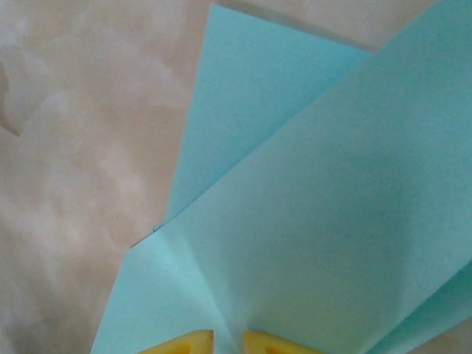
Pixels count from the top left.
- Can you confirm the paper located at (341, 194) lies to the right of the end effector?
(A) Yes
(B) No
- A
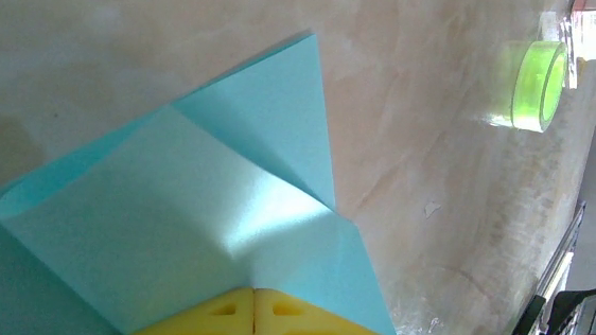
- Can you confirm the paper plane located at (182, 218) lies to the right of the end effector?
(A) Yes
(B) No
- B
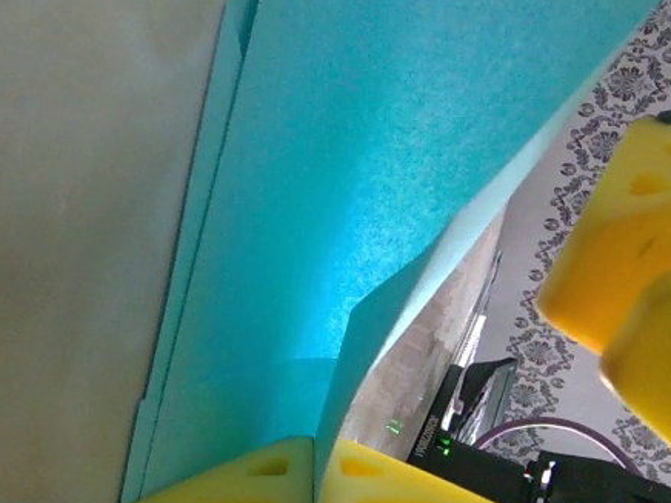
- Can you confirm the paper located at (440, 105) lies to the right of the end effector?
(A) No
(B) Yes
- B
